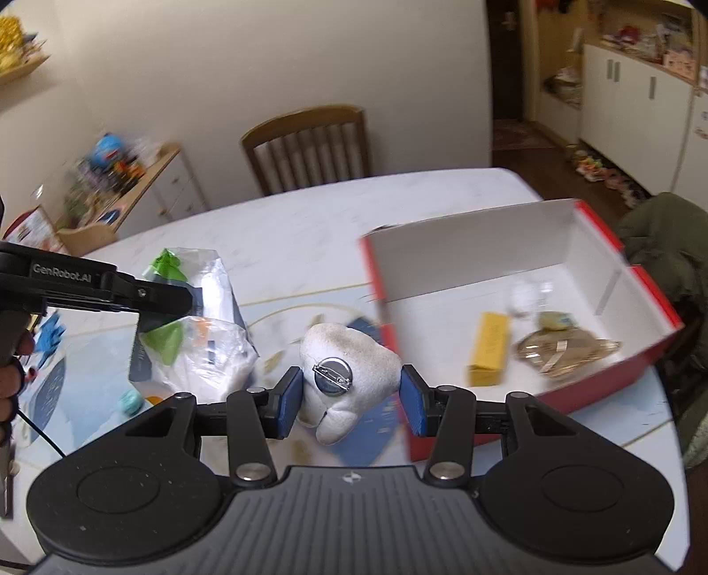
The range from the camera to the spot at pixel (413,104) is 112 centimetres.
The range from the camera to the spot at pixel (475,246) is 37 centimetres.
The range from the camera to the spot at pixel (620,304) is 28 centimetres.
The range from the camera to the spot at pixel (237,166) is 124 centimetres.
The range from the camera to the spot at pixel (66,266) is 11 centimetres.
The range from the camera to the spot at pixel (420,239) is 35 centimetres.
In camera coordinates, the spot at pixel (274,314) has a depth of 44 centimetres.
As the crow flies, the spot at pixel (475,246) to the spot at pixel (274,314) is 27 centimetres.
